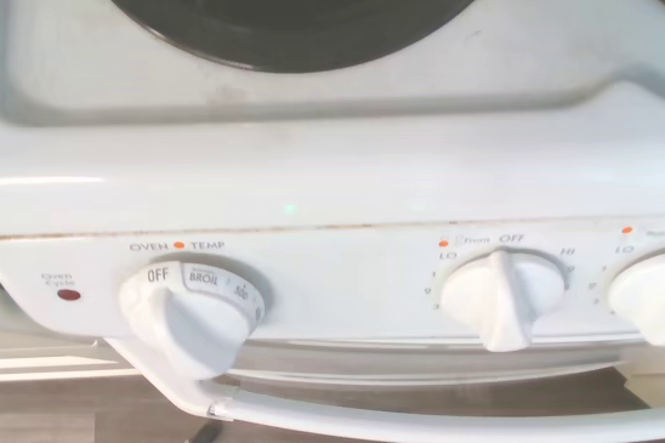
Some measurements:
the burner knob at (501,299) z distance from camera (centimetres):
28.7
the oven knob at (193,318) distance from the burner knob at (501,299) (centimetres):
12.4
the oven knob at (193,318) width estimate (centimetres):
5.4
